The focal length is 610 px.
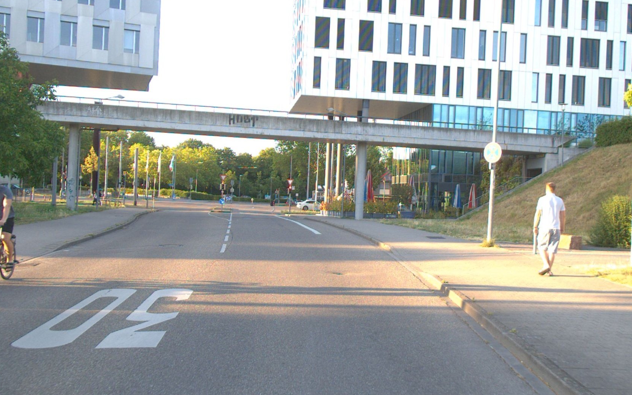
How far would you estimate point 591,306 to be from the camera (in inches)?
326

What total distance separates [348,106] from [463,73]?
1140 cm

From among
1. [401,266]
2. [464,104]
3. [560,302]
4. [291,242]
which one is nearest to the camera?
[560,302]

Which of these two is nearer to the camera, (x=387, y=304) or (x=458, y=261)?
(x=387, y=304)

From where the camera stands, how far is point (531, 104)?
57668 millimetres

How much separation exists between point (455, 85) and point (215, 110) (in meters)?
25.0

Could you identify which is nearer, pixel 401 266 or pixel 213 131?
pixel 401 266

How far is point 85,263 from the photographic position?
13589mm

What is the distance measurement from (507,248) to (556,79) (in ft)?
150

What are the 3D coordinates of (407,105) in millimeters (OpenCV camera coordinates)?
(8805, -8461, 58786)

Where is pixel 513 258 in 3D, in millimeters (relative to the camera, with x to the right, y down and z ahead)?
(4970, 1454, 15406)

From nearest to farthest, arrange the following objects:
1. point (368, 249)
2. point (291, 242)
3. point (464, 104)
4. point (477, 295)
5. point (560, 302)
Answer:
point (560, 302) → point (477, 295) → point (368, 249) → point (291, 242) → point (464, 104)

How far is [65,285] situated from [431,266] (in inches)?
308

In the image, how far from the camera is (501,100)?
57.7 m

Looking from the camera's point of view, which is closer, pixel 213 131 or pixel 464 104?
pixel 213 131

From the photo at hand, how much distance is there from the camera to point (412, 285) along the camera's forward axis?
10.9 m

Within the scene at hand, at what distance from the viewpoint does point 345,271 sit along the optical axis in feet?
43.2

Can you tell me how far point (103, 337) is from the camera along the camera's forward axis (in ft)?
21.4

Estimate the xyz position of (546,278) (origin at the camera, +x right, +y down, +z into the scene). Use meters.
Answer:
(4.27, 1.42, 11.35)

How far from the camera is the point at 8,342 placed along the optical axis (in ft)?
20.4

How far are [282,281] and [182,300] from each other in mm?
2731

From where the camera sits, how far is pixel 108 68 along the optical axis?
5546cm

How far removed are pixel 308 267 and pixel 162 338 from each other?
22.8 feet
